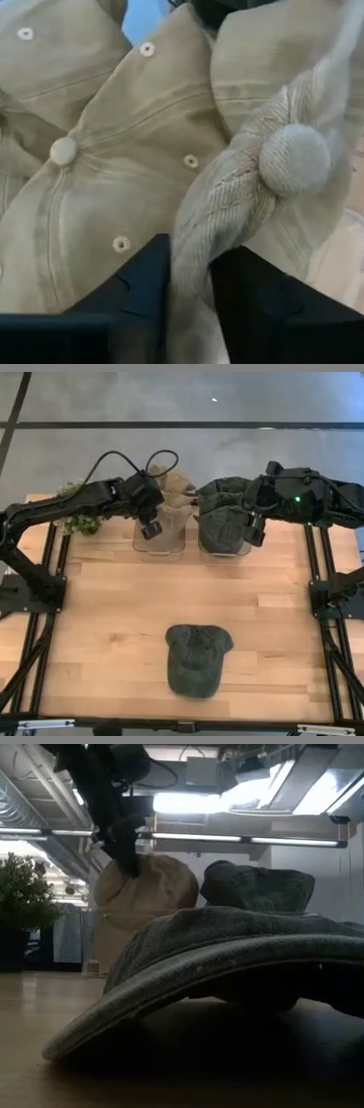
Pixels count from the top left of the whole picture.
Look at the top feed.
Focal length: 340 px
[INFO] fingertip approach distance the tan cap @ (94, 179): 7.7 cm
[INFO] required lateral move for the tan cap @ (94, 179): left
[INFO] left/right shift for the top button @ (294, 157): 2.5 cm right
